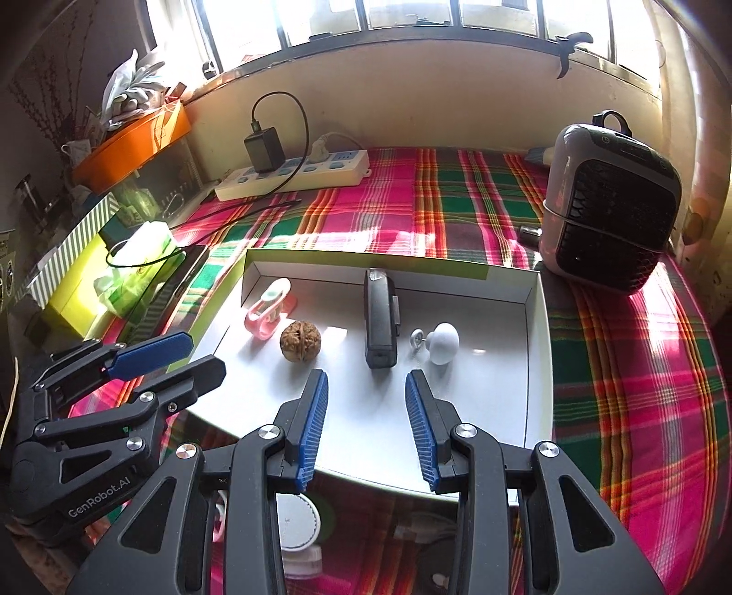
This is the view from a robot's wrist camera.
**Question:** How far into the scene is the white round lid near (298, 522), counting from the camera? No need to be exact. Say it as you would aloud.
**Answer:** Ten centimetres.

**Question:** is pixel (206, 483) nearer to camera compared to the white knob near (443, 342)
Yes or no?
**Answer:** Yes.

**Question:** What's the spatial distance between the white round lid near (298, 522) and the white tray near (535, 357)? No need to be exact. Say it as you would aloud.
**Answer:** Sixteen centimetres.

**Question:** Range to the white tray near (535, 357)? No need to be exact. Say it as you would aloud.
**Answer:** Fifteen centimetres.

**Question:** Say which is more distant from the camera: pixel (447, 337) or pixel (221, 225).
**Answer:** Pixel (221, 225).

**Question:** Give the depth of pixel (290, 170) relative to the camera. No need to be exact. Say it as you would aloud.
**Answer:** Thirty-seven centimetres.

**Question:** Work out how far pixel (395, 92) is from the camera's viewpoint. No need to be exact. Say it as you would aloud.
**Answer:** Thirty-five centimetres.

